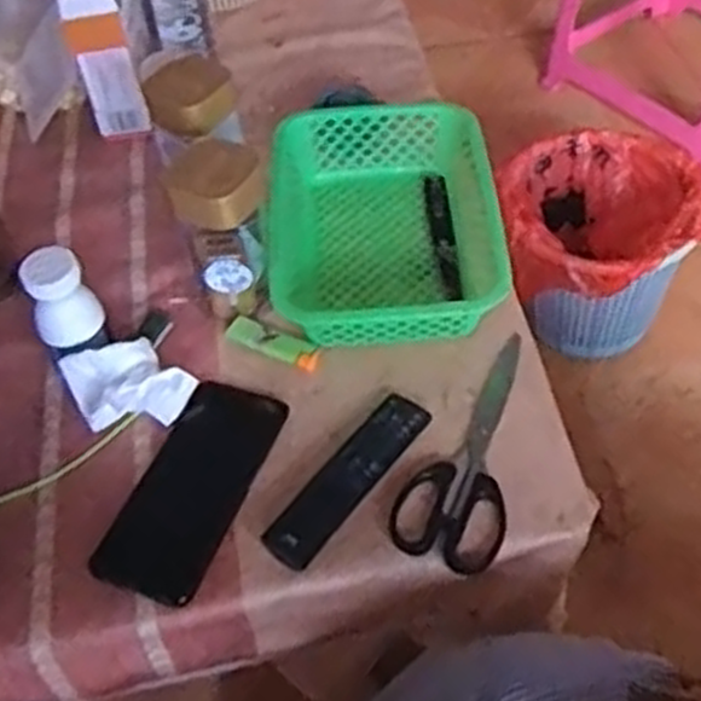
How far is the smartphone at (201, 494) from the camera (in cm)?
67.7
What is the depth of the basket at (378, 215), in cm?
81.1
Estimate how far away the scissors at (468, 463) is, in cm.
68.6
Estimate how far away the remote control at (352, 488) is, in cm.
66.4
